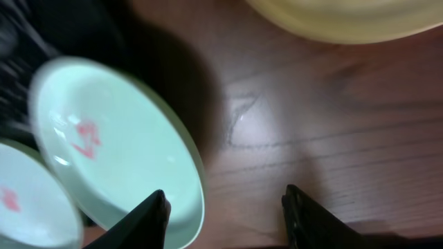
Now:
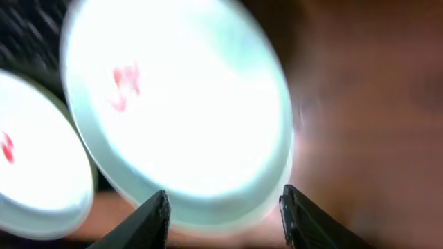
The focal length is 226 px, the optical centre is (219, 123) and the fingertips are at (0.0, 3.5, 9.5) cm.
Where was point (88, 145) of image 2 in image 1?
[69, 187]
